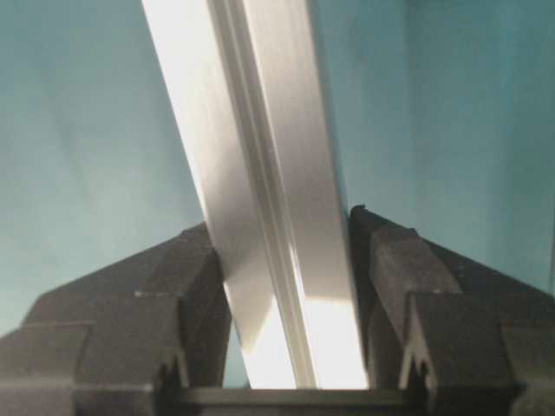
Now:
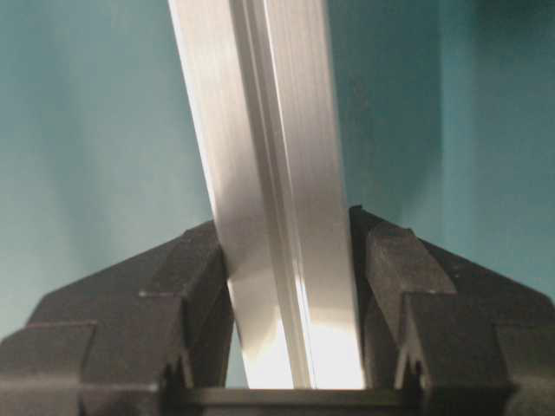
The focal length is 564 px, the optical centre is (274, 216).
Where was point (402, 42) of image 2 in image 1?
out of view
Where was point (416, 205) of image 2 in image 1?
[394, 105]
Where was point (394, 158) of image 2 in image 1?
[378, 71]
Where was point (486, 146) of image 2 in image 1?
[439, 62]
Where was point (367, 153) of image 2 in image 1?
[360, 68]
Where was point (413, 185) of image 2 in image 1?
[391, 90]
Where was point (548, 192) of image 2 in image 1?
[481, 94]
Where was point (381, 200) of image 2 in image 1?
[370, 101]
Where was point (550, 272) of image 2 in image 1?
[485, 151]
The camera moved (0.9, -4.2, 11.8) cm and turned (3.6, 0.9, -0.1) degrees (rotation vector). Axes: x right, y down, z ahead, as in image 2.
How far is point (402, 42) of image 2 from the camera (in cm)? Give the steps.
In image 1: out of view, so can't triangulate
Estimated depth ≈ 20.5 cm
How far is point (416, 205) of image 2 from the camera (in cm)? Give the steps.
In image 1: (394, 105)
Lens distortion: small
With the camera's turn undone = (394, 105) rotated by (-3.6, -0.9, 0.1) degrees = (384, 142)
Shift in y = 142 − 205 = -63 px
Pixels from centre = 142 − 216 = -74 px
Depth = (focal length × move down − pixels from centre × move ahead) / shift = (564 × (-4.2) − (-74) × 11.8) / (-63) = (-2368.8 − (-873.2)) / (-63) = -1495.6 / (-63) = 23.7 cm
